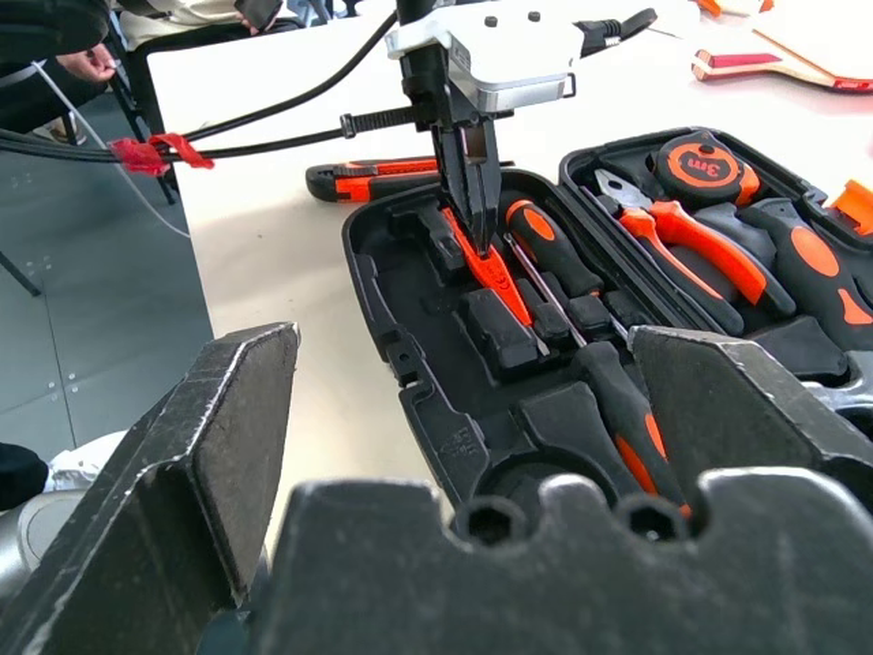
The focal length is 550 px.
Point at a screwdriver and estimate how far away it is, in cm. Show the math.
Position in the image: (625, 410)
Edges: (581, 377), (617, 357)
Span in pixels = sqrt((617 - 581)^2 + (377 - 357)^2) = 41 px
True span ≈ 1.9 cm
Depth = focal length * true span / span in pixels = 550 * 1.9 / 41 = 25.5 cm
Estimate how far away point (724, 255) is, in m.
0.294
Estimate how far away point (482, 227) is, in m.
0.293
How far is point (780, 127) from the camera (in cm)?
39.5
